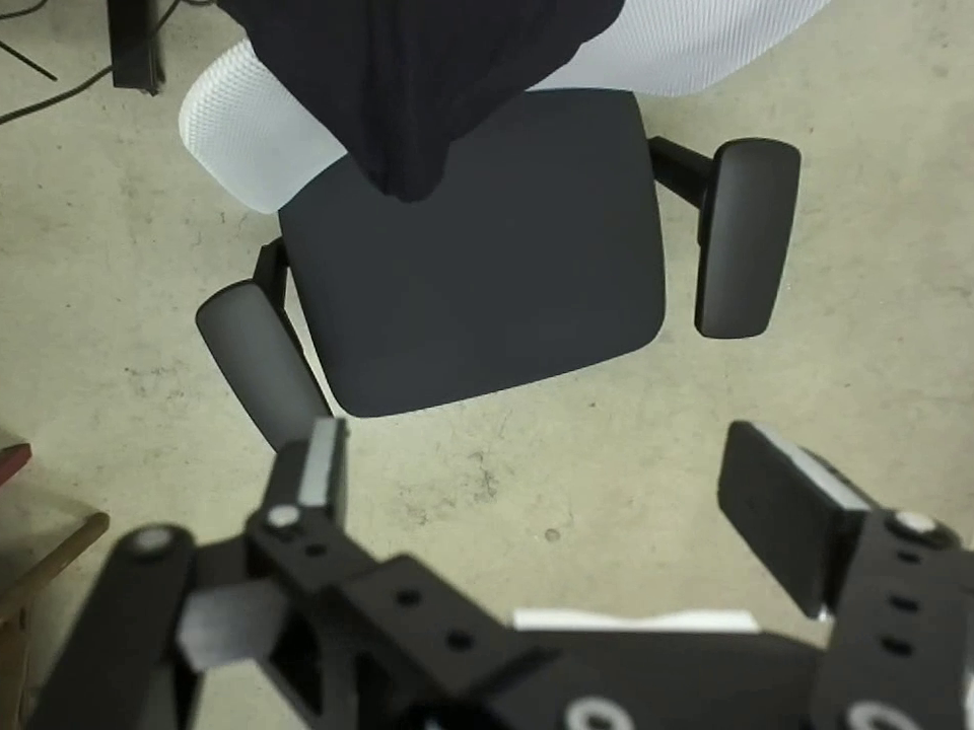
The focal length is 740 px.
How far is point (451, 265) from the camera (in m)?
1.015
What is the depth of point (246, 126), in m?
0.454
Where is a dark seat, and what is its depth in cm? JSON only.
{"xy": [485, 287], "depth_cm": 103.1}
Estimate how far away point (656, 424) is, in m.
1.606
